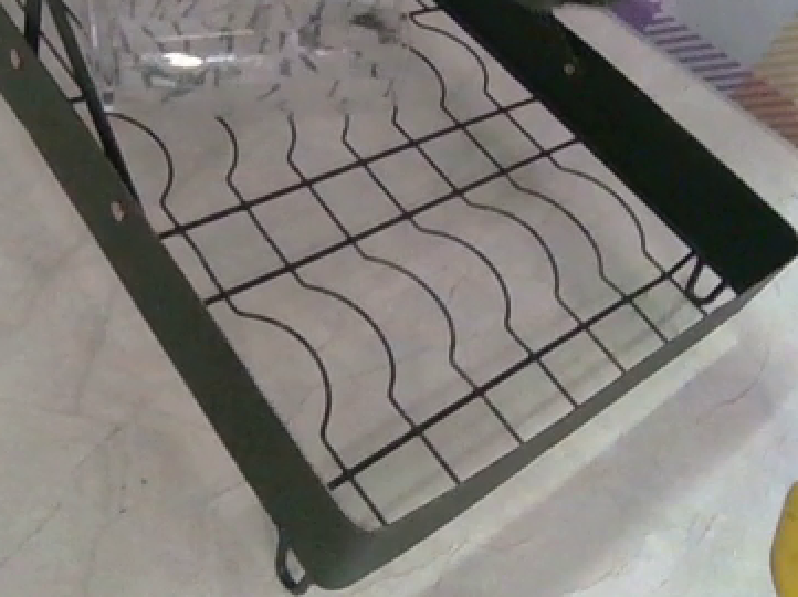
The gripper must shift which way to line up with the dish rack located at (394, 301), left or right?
right

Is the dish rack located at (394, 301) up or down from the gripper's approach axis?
down

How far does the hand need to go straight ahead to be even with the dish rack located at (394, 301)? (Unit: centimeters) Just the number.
28.2

